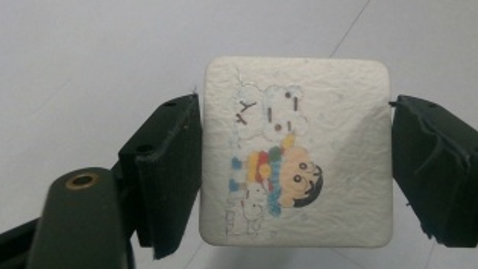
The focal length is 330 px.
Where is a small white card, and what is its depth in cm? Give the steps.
Position in the image: (298, 184)
Edges: (203, 151), (390, 153)
Apparent span = √((390 - 203)² + (153 - 151)²) = 187 px
Actual span ≈ 5.2 cm
Distance = focal length × actual span / apparent span = 330 × 5.2 / 187 = 9.2 cm
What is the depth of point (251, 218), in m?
0.09
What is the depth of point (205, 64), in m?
0.19
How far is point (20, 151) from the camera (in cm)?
16.0
